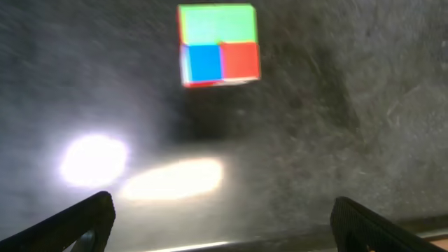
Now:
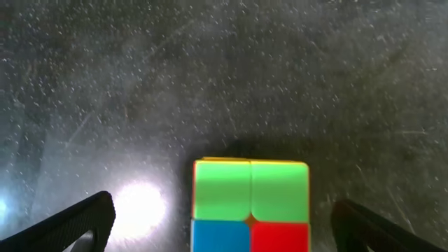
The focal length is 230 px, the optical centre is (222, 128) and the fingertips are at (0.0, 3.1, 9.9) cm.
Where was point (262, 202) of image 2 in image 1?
[227, 30]
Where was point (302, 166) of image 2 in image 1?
[249, 6]
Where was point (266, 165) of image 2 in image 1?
[226, 6]
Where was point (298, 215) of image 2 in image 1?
[249, 36]
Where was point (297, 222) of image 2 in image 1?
[249, 41]
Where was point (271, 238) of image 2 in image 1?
[234, 53]
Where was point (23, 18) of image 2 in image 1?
out of view
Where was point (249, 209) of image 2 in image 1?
[219, 36]
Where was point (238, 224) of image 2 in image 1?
[213, 46]
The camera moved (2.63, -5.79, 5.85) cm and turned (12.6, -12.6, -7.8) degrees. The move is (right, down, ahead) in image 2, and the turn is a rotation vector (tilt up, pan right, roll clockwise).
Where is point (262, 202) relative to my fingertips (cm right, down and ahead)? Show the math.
Same point in image 1: (227, 30)
Lens distortion: small
Without the rotation = (227, 30) rotated by (-12.6, 12.6, 7.8) degrees = (286, 88)
Shift in y = 88 − 202 = -114 px
Pixels from centre = 88 − 128 = -40 px
Depth = (focal length × move down − pixels from centre × move ahead) ÷ shift = (230 × (-5.79) − (-40) × 5.85) ÷ (-114) = (-1331.7 − (-234)) ÷ (-114) = -1097.7 ÷ (-114) = 9.6 cm
Right of the camera = (x − centre x) × depth ÷ focal length = (262 − 222) × 9.6 ÷ 230 = 1.7 cm
Down from the camera = (y − centre y) × depth ÷ focal length = (202 − 128) × 9.6 ÷ 230 = 3.1 cm
From the fingertips = (right, down, depth) − fingertips = (1.7, 3.1, 9.6) − (0.0, 3.1, 9.9) = (1.7, 0.0, -0.3) cm
Between the fingers? yes
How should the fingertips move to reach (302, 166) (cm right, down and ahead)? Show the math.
Same point in image 1: (249, 6)
Lens distortion: small
Without the rotation = (249, 6) rotated by (-12.6, 12.6, 7.8) degrees = (311, 68)
Shift in y = 68 − 166 = -98 px
Pixels from centre = 68 − 128 = -60 px
Depth = (focal length × move down − pixels from centre × move ahead) ÷ shift = (230 × (-5.79) − (-60) × 5.85) ÷ (-98) = (-1331.7 − (-351)) ÷ (-98) = -980.7 ÷ (-98) = 10.0 cm
Right of the camera = (x − centre x) × depth ÷ focal length = (302 − 222) × 10.0 ÷ 230 = 3.5 cm
Down from the camera = (y − centre y) × depth ÷ focal length = (166 − 128) × 10.0 ÷ 230 = 1.7 cm
From the fingertips = (right, down, depth) − fingertips = (3.5, 1.7, 10.0) − (0.0, 3.1, 9.9) = (3.5, -1.4, 0.1) cm
Between the fingers? maybe
